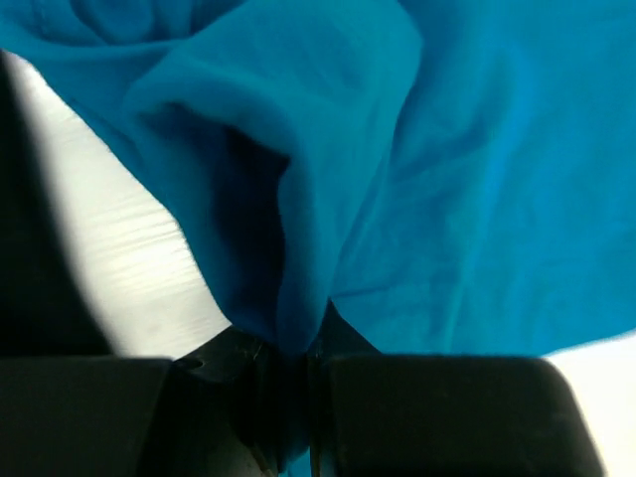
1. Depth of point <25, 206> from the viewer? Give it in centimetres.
13.4 cm
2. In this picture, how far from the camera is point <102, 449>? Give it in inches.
1.3 in
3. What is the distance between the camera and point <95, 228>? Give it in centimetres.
15.2 cm
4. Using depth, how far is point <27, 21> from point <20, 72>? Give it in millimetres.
21 mm
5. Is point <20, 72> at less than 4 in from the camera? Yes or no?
no
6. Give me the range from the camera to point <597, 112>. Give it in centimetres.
17.6 cm
